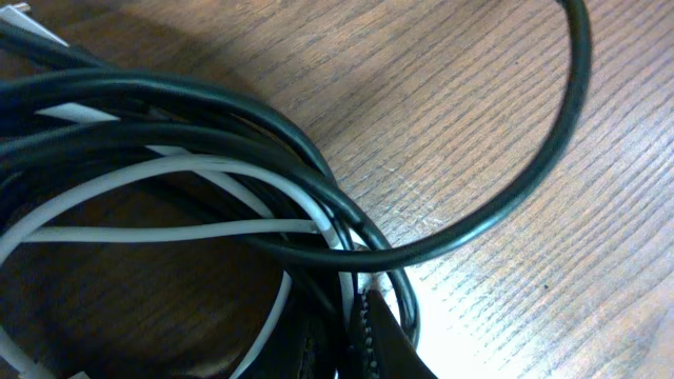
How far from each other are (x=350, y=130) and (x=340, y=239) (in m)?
0.035

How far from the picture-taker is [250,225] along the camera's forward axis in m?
0.079

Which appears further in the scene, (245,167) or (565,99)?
(565,99)

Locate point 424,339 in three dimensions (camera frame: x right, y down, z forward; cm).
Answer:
(2.8, 5.0, 11.4)

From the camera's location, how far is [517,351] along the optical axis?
0.125 meters

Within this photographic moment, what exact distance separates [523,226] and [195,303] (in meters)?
0.110

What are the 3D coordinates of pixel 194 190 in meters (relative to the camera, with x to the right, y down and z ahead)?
(-0.037, 0.000, 0.087)

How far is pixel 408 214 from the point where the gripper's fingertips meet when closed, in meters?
0.037

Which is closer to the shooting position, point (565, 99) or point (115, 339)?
point (115, 339)

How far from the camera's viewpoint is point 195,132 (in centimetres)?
6.9

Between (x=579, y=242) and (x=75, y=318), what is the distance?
164 mm

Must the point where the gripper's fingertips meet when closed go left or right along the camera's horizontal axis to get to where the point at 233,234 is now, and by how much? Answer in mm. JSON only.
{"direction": "left", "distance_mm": 24}

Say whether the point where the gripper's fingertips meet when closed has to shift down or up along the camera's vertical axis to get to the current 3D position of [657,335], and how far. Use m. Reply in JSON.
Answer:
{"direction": "down", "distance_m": 0.028}

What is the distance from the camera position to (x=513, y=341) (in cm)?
12.4

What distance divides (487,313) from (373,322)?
65mm

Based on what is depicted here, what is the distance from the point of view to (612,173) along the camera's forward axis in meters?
0.129

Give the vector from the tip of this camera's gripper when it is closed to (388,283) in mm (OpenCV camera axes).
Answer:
(16, -5, 8)

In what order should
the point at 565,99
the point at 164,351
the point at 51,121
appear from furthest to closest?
1. the point at 565,99
2. the point at 164,351
3. the point at 51,121

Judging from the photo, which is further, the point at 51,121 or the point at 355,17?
the point at 355,17

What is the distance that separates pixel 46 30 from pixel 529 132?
14.0 centimetres

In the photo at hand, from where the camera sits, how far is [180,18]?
0.087 m

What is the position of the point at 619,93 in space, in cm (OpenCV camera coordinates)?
(10.5, -3.6, 12.7)

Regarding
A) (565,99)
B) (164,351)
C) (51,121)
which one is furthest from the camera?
(565,99)

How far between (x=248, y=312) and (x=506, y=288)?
88 millimetres

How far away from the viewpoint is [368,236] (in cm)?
8.2

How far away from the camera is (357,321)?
8.2cm

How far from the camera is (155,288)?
0.297 ft
